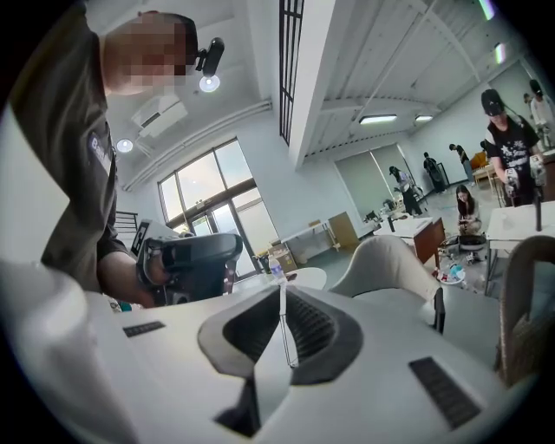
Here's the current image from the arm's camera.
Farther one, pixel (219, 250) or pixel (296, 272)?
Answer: pixel (296, 272)
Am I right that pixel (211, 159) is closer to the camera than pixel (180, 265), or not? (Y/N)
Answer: N
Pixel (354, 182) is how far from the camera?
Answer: about 3.67 meters
